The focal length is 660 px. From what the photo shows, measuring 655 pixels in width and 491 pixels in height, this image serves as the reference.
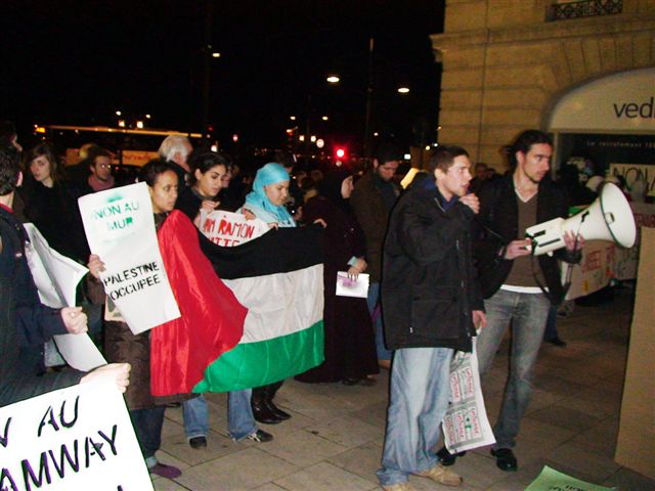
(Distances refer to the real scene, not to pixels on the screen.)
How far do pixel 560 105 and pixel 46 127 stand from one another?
34056 millimetres

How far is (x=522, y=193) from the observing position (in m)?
4.14

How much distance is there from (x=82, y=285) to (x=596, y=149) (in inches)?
487

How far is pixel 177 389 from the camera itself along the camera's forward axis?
3.69 meters

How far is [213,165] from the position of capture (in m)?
4.41

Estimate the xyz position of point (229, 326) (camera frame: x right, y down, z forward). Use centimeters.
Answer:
(-58, 48, 394)

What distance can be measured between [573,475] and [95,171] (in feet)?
18.6

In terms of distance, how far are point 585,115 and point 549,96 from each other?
83 cm

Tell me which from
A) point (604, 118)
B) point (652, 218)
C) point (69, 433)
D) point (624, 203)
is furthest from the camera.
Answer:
point (604, 118)

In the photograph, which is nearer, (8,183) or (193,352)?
(8,183)

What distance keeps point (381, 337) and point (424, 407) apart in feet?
7.20

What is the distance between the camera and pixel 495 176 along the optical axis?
4.64m

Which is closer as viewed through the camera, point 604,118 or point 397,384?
point 397,384

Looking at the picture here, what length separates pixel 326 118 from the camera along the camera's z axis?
7319cm

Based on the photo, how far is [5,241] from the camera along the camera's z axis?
2.43 m

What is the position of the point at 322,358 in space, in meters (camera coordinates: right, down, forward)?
(-0.03, 0.86, 5.02)

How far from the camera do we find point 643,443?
150 inches

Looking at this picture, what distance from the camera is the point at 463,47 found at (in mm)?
15016

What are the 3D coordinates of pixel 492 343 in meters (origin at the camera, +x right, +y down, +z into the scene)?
(1.04, 0.61, 4.16)

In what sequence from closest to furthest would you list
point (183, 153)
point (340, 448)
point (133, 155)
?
1. point (340, 448)
2. point (183, 153)
3. point (133, 155)

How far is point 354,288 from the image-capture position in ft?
17.7

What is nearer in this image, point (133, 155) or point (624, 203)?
point (624, 203)

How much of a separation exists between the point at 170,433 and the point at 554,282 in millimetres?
2720
